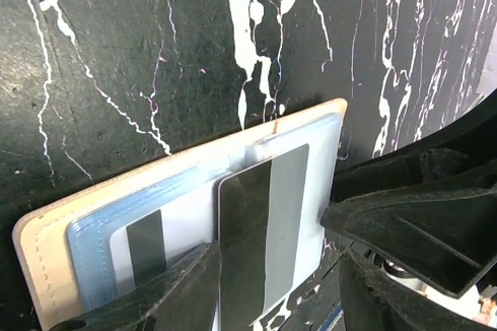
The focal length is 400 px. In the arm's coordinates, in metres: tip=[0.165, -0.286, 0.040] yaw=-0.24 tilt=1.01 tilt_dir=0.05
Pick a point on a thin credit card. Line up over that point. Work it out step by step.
Thin credit card: at (261, 199)
Going straight down, the gripper lands at: (237, 236)
Gap right in the image: about 0.015 m
Gap up in the image: about 0.010 m
Image right, in the arm's axes = (cos(yaw), sin(yaw)) = (cos(-0.24), sin(-0.24)) = (0.971, -0.238)
Image up, in the arm's axes = (-sin(yaw), cos(yaw)) = (0.238, 0.971)
Move = gap right * image right + gap up * image up = 0.015 * (0.971, -0.238) + 0.010 * (0.238, 0.971) = (0.017, 0.006) m
New position = tip + move = (0.165, -0.286) + (0.017, 0.006) = (0.182, -0.280) m
Length of the move = sqrt(0.017^2 + 0.006^2) = 0.018 m
Lined up before moving (within 0.02 m)? 0.018 < 0.02, so yes
